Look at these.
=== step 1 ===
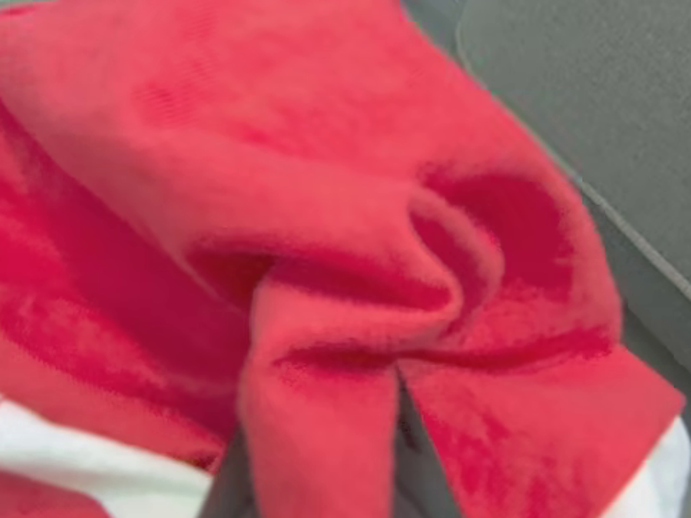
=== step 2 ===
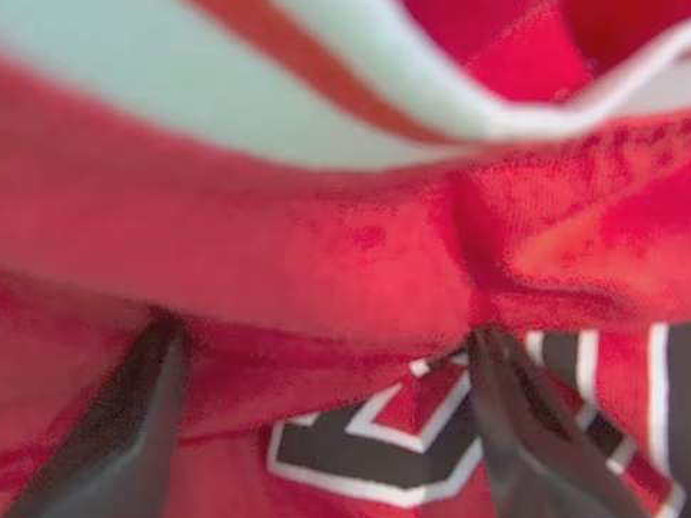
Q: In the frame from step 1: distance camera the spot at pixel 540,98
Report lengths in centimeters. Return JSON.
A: {"value_cm": 50.4}
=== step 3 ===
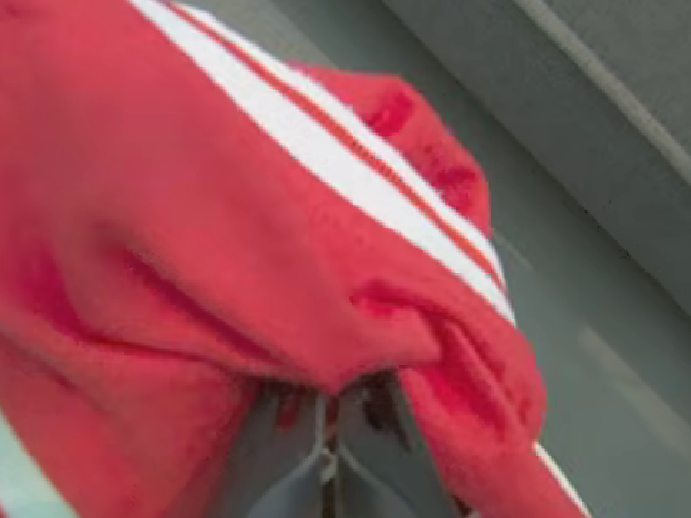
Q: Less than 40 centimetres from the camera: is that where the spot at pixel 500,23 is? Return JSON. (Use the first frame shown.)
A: {"value": false}
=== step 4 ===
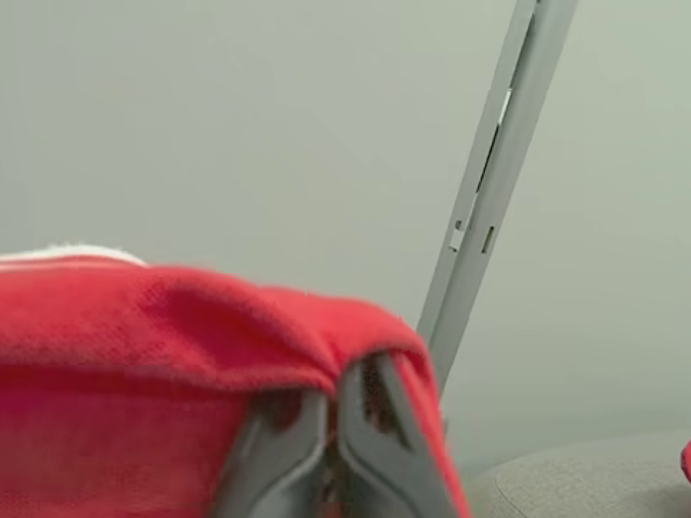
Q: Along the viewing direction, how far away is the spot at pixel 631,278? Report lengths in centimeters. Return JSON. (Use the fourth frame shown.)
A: {"value_cm": 102.6}
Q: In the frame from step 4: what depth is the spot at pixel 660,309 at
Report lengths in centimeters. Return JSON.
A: {"value_cm": 109.4}
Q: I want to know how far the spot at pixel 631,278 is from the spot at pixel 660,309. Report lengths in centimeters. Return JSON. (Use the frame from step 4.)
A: {"value_cm": 11.1}
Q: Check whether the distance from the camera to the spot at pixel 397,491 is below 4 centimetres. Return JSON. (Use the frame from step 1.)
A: {"value": false}
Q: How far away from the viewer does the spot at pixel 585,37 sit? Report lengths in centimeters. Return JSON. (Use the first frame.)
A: {"value_cm": 45.8}
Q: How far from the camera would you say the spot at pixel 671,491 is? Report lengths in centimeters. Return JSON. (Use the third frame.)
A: {"value_cm": 39.0}
